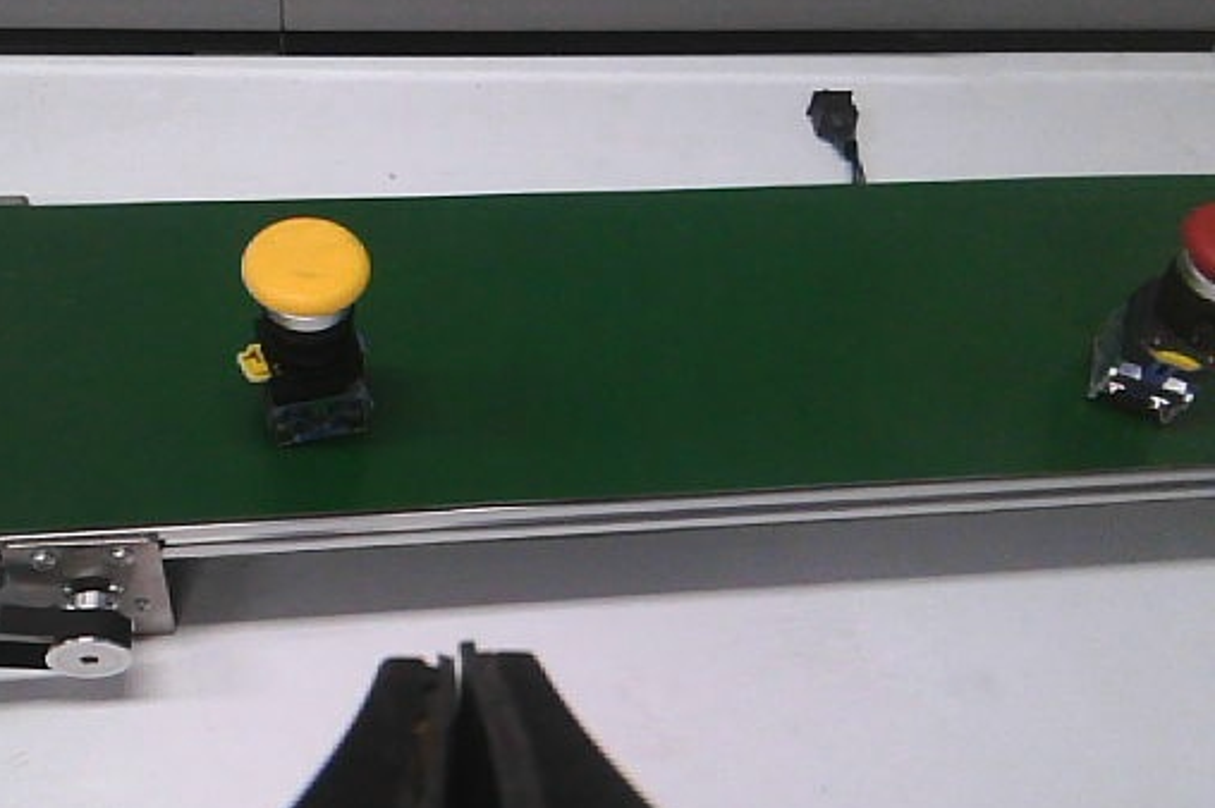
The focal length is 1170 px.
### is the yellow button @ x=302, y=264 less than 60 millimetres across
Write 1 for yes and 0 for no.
1

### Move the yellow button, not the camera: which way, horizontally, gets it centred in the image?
right

